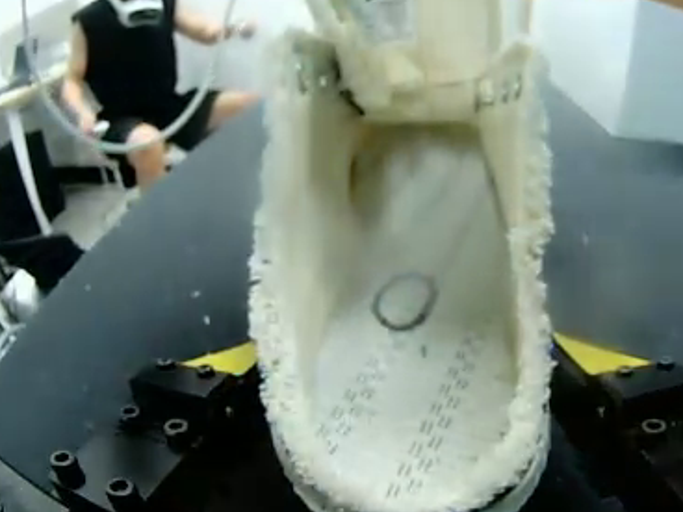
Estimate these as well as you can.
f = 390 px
Between the tongue at (403, 8) and the spot at pixel (273, 240), the distance is 11.3cm.
The estimated depth of the spot at pixel (245, 511) from the camera is 9.6cm.
Checking the tongue at (403, 8) against the spot at pixel (633, 82), the one with less depth is the tongue at (403, 8).
Of the spot at pixel (570, 297) and the spot at pixel (273, 240), the one sitting further away is the spot at pixel (570, 297).
From the viewpoint of this photo, the spot at pixel (604, 410) is 6.7cm away.
